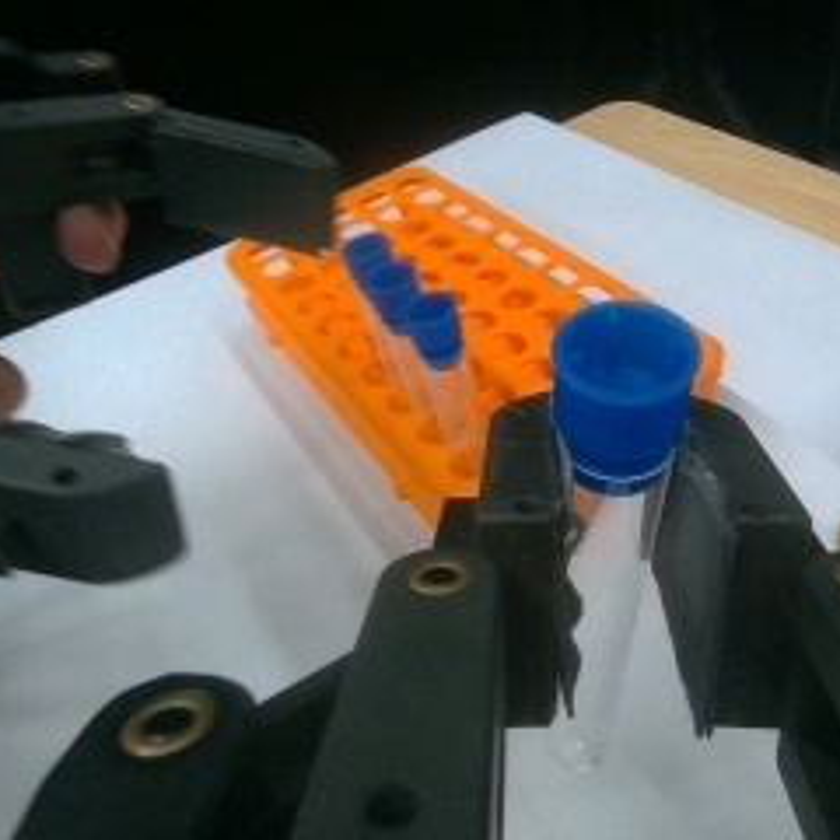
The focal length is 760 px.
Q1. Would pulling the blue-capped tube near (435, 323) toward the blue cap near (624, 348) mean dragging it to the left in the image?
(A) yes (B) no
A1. (B)

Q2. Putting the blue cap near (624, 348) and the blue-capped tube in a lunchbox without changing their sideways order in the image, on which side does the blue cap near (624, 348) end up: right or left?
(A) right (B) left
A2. (A)

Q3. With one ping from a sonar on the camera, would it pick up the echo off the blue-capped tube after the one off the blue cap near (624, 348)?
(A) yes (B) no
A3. (A)

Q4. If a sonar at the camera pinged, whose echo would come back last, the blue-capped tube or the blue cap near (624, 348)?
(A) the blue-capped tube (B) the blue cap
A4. (A)

